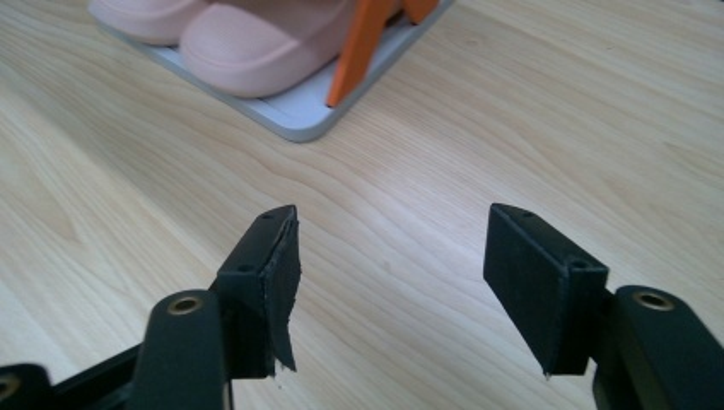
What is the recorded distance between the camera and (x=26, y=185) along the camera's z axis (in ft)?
0.776

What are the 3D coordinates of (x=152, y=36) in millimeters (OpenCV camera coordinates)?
(-151, -122, 267)

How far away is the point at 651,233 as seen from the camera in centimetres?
22.0

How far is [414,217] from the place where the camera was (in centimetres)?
22.5

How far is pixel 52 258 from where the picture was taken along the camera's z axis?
0.213 metres

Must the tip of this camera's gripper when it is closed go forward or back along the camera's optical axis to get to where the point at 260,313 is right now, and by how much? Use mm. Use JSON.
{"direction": "back", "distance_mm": 41}

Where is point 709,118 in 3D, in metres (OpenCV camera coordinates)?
(0.247, -0.061, 0.261)

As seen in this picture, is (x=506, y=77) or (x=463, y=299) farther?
(x=506, y=77)

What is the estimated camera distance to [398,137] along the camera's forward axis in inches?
10.01

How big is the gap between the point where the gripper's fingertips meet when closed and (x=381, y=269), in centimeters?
10.3

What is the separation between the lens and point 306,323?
19.6cm

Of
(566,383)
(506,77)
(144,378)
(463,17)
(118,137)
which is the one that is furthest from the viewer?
(463,17)

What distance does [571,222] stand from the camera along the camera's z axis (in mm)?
224

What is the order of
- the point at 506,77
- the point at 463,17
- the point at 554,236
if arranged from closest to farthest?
1. the point at 554,236
2. the point at 506,77
3. the point at 463,17

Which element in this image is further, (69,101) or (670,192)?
(69,101)

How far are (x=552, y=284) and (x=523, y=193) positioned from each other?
173 mm

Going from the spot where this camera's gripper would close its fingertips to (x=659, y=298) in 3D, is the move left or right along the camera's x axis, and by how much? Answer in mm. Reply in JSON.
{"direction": "right", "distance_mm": 45}

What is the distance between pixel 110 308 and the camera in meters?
0.200

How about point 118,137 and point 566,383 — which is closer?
point 566,383

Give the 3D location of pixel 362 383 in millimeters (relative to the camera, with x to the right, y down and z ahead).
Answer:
(1, 88, 183)

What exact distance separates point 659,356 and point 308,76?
0.251m

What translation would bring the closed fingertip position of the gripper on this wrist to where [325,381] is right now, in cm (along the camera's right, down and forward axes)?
(-2.7, 8.1, 7.1)

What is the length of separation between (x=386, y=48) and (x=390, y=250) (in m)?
0.158

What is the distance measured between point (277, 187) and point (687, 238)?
0.249m

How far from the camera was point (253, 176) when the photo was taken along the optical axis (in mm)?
239

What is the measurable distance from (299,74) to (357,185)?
0.086 m

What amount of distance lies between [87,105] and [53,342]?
16.9 cm
